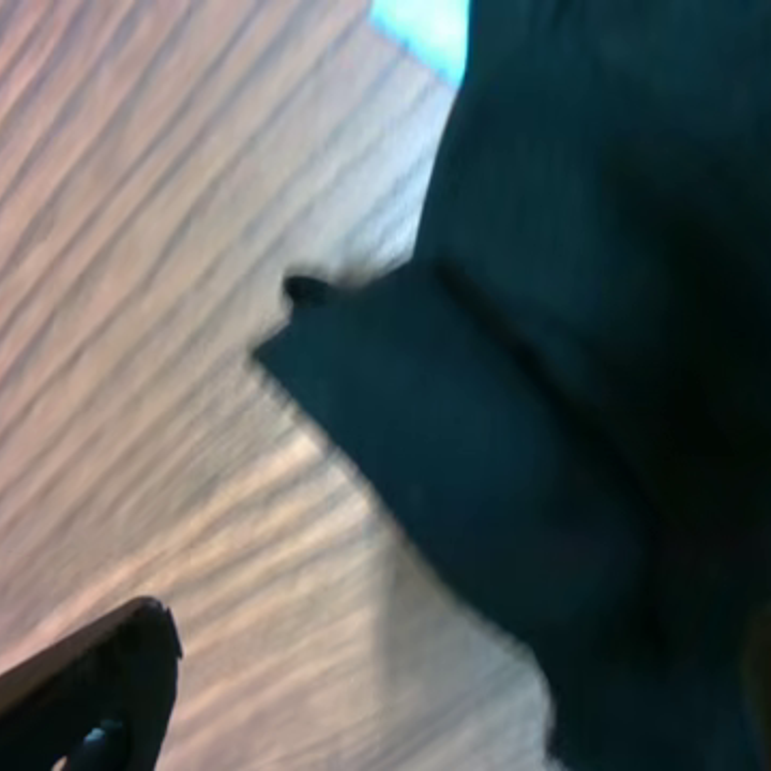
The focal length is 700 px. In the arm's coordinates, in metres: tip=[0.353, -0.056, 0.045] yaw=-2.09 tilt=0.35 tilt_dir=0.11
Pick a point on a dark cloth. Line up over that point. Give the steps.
Dark cloth: pixel (737, 371)
Spot straight below the gripper: (497, 545)
Error right in the image: about 0.041 m
Error up in the image: about 0.033 m
Image right, in the arm's axes = (cos(yaw), sin(yaw)) = (cos(-2.09), sin(-2.09)) = (-0.496, -0.868)
Image up, in the arm's axes = (-sin(yaw), cos(yaw)) = (0.868, -0.496)
Move = error right * image right + error up * image up = 0.041 * (-0.496, -0.868) + 0.033 * (0.868, -0.496) = (0.008, -0.052) m
Target = tip + move = (0.353, -0.056) + (0.008, -0.052) = (0.361, -0.108) m
Distance to move = sqrt(0.008^2 + (-0.052)^2) = 0.053 m
Lined up before moving (within 0.02 m)? 0.053 >= 0.02, so no
